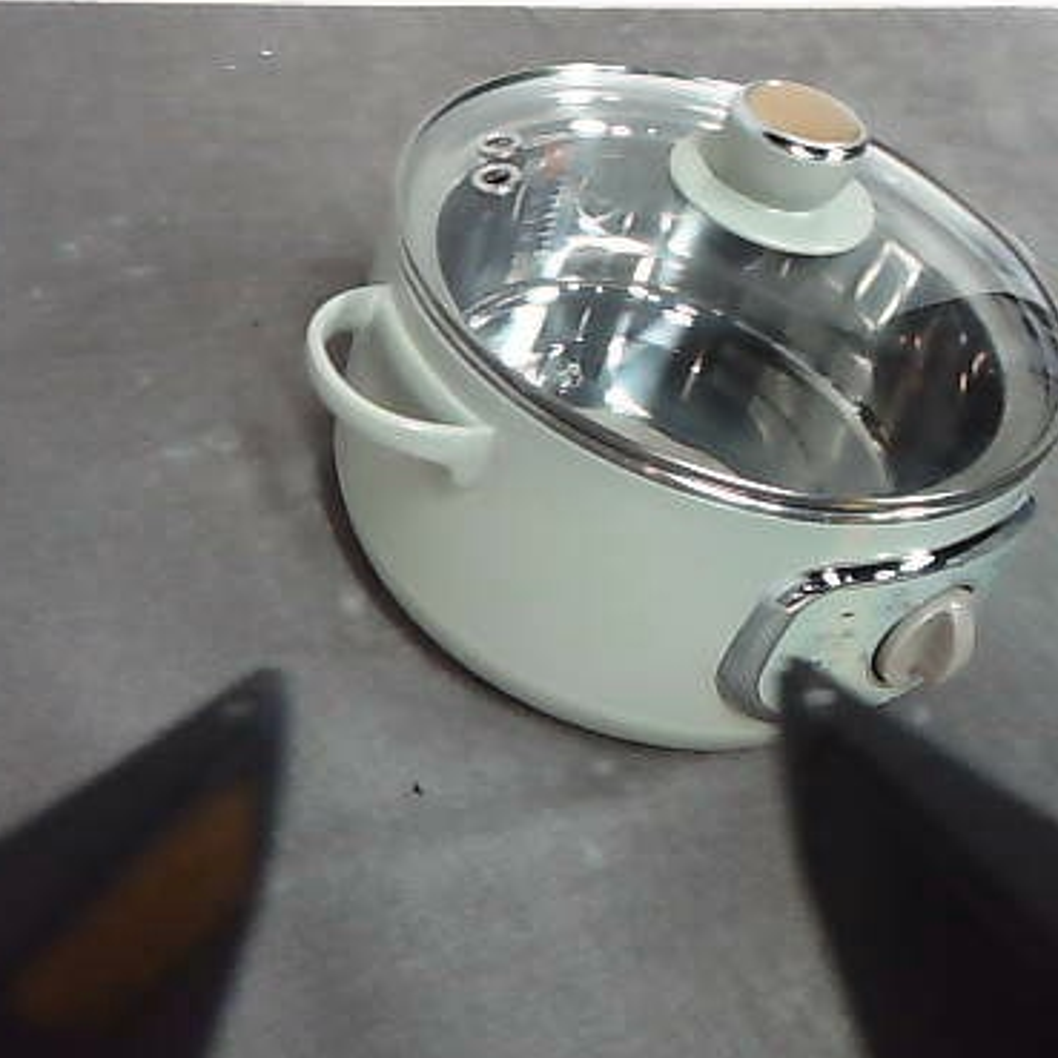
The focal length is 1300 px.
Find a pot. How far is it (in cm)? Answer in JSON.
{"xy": [698, 428], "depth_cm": 53.9}
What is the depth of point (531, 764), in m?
0.441
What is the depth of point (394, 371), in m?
0.400
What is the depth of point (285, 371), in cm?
55.3
